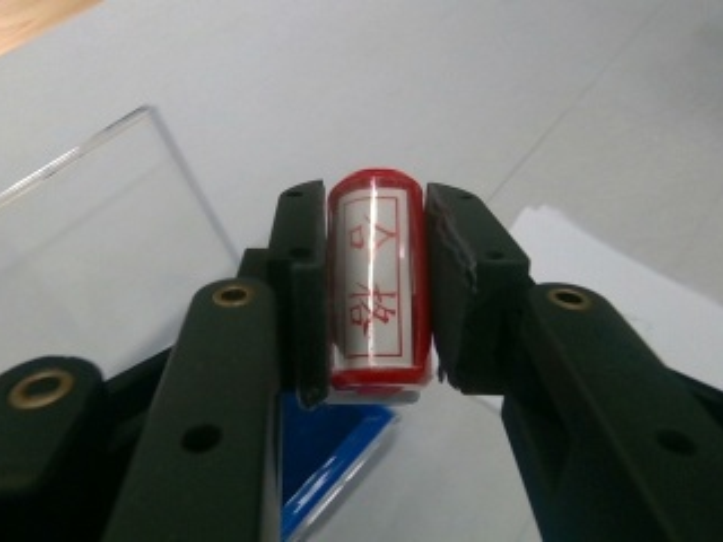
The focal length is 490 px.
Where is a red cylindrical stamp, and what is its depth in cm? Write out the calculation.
Location: (376, 208)
Edges: (375, 170), (382, 400)
Size in the image = √((382 − 375)² + (400 − 170)²) = 230 px
Actual size ≈ 5.0 cm
Distance from the camera = focal length × actual size / size in the image = 490 × 5.0 / 230 = 10.7 cm
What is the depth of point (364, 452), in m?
0.18
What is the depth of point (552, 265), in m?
0.23
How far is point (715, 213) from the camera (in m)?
0.25
